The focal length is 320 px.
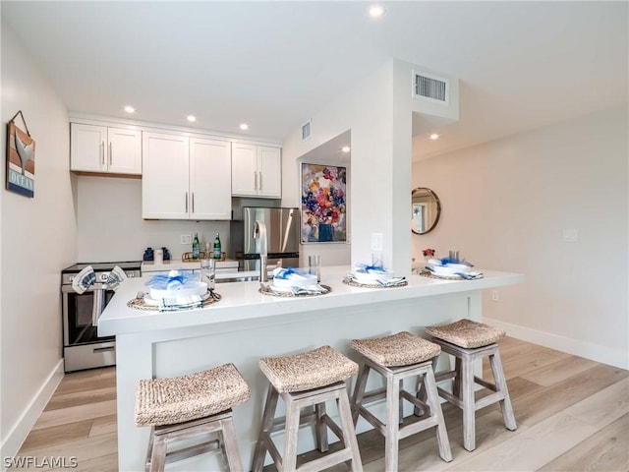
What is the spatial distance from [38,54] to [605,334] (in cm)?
503

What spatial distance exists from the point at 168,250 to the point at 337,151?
2.29 meters

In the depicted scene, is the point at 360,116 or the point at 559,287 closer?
the point at 360,116

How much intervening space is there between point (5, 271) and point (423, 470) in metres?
2.44

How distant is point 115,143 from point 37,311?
1.78 m

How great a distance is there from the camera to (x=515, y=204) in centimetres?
364

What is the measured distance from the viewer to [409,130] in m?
2.15

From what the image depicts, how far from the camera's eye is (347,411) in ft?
4.80

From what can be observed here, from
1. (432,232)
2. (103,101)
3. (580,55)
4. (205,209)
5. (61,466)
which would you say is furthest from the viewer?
(432,232)

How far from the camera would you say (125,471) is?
1.40 meters

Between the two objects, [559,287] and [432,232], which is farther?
[432,232]

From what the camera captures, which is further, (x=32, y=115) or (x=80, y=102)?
(x=80, y=102)

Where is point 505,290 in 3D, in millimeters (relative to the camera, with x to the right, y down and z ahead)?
(2282, 651, 3809)

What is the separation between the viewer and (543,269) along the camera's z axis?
3.41 m

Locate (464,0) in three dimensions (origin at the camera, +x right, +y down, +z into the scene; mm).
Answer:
(735, -1154, 1564)

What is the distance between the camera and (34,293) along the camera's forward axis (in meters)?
2.15

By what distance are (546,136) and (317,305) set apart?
3.34 metres

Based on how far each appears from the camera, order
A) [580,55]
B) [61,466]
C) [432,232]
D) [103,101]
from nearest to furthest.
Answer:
[61,466]
[580,55]
[103,101]
[432,232]

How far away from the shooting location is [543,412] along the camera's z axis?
217cm

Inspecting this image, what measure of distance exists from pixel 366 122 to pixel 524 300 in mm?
2831

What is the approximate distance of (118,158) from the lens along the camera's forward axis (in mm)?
3240

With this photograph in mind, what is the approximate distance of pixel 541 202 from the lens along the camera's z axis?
11.2ft

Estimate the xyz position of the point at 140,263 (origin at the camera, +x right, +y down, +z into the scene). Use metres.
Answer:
(-1.89, 0.29, 3.46)
